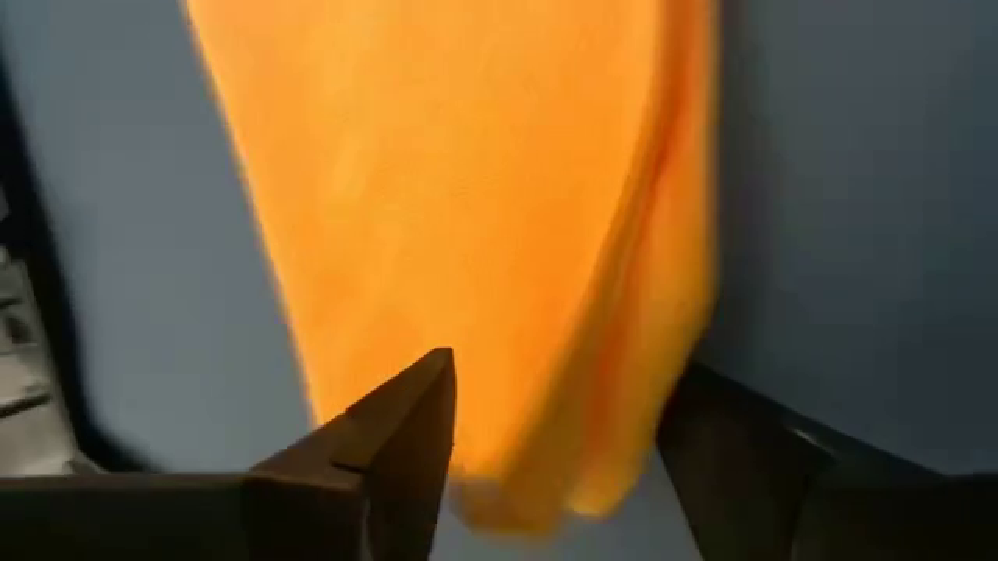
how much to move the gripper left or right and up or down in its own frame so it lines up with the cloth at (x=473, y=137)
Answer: left: 0.7 in and up: 1.9 in
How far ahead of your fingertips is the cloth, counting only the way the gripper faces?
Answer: 0.8 in
